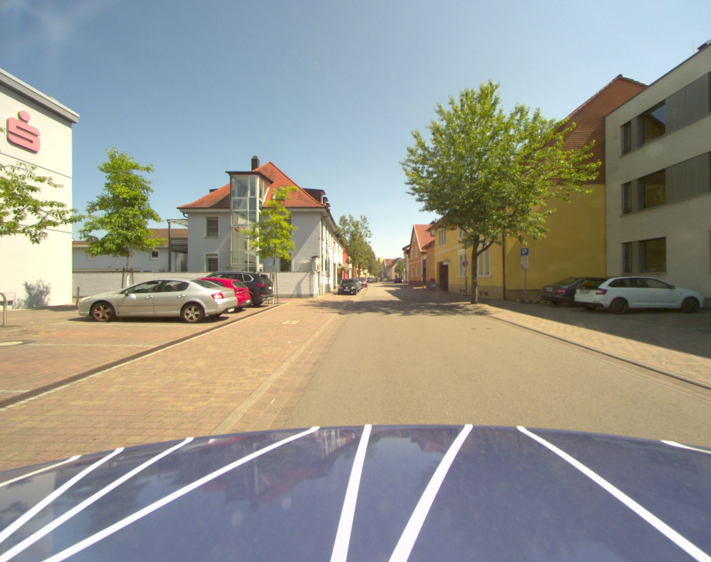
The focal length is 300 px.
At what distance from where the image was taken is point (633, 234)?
15093 millimetres

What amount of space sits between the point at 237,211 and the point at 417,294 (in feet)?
55.9

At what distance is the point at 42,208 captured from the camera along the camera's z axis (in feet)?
26.4

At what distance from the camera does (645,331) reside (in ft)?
27.2

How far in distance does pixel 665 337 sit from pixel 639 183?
12036 mm

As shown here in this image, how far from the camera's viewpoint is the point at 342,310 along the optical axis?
15123 mm

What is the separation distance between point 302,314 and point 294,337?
16.0 ft

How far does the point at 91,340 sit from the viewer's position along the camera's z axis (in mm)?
7775

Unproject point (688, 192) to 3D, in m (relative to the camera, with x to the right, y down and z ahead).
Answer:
(14.65, -3.87, 12.33)

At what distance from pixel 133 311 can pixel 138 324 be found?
0.79 meters

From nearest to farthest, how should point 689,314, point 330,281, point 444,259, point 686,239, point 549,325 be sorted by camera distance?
point 549,325
point 689,314
point 686,239
point 444,259
point 330,281

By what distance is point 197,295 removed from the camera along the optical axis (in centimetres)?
981

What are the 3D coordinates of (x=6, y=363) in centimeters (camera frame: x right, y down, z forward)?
(-650, 153, 589)

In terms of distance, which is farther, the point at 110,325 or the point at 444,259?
the point at 444,259

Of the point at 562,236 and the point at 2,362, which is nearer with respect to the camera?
the point at 2,362

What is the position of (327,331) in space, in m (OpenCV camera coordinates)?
(-0.84, 1.56, 9.29)

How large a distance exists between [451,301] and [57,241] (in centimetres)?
2114

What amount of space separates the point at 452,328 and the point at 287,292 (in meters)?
15.3

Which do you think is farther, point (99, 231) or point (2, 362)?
point (99, 231)

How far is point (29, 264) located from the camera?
44.1 feet

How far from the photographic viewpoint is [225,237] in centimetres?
2522

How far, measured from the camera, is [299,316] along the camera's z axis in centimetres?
1275

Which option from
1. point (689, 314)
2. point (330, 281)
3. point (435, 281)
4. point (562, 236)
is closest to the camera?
point (689, 314)
